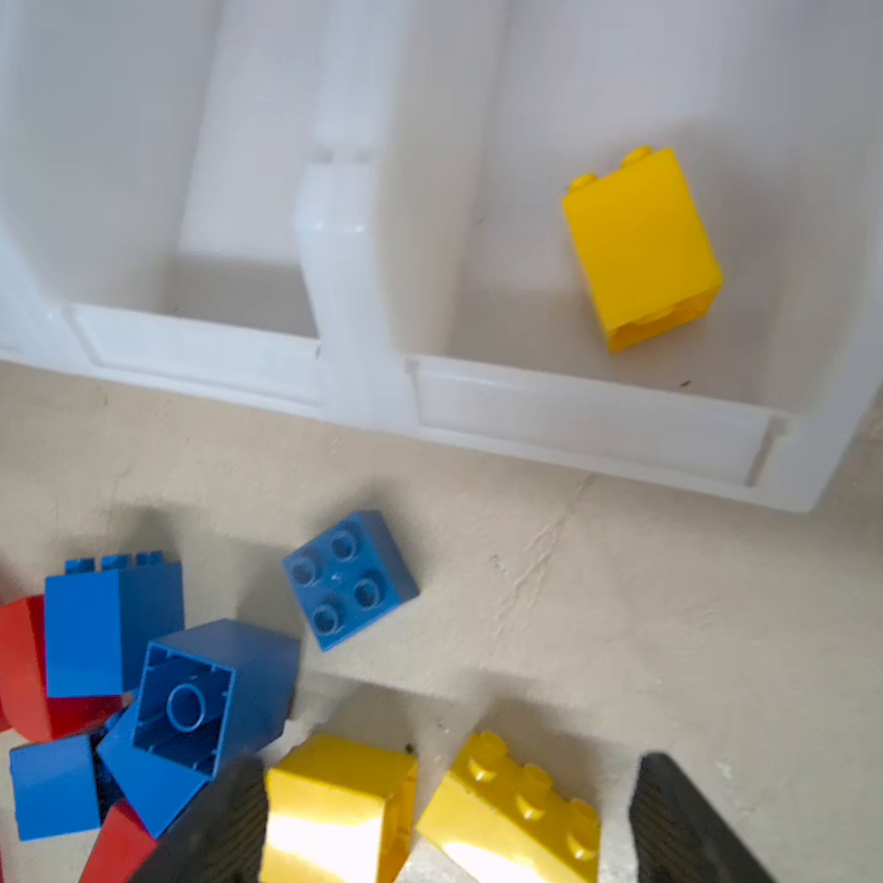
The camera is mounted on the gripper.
**After rotating this photo by 360 degrees, is the square blue brick near (x=348, y=572) to the right or left of the square yellow brick near (x=632, y=216)?
A) left B) right**
A) left

**From the camera, which is not to the left of the other, the square blue brick near (x=348, y=572) or the square yellow brick near (x=632, y=216)?
A) the square blue brick B) the square yellow brick**
B) the square yellow brick

